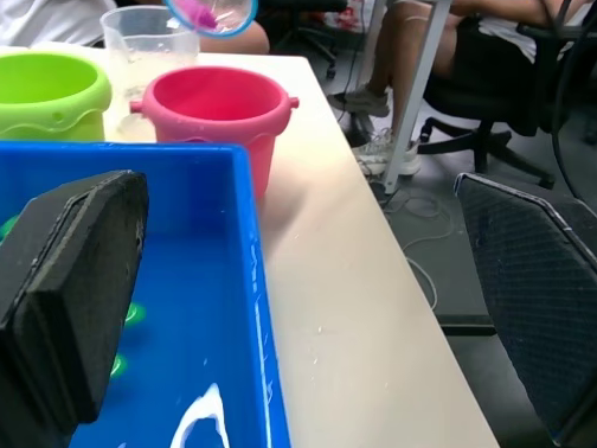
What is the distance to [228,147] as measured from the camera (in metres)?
0.300

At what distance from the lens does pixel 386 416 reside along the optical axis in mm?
246

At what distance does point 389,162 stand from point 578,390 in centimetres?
156.2

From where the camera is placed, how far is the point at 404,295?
1.059 ft

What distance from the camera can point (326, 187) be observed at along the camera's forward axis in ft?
1.371

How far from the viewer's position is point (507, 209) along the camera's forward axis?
0.082 m

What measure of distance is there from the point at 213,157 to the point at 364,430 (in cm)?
18.2

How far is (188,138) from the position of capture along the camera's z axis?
308 mm

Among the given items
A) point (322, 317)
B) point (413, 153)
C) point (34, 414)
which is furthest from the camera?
point (413, 153)

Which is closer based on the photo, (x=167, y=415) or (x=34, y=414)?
(x=34, y=414)

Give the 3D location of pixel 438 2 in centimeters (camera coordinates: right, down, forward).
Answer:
(36.7, -58.0, 121.2)

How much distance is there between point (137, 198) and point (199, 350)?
17.8cm

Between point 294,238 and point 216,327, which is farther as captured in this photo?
point 294,238

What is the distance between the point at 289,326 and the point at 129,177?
21.7 centimetres

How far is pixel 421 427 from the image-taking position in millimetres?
244

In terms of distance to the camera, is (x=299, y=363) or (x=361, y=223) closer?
(x=299, y=363)

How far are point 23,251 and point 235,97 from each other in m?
0.335

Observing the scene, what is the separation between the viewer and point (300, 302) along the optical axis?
304 mm

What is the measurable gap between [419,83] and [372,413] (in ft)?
4.204

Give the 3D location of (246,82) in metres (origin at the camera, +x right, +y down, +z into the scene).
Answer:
(-0.042, -0.114, 0.370)

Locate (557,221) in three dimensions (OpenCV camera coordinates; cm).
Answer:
(3.9, 0.0, 7.1)

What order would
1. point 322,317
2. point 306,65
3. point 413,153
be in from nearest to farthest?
point 322,317
point 306,65
point 413,153

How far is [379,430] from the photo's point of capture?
0.786 feet
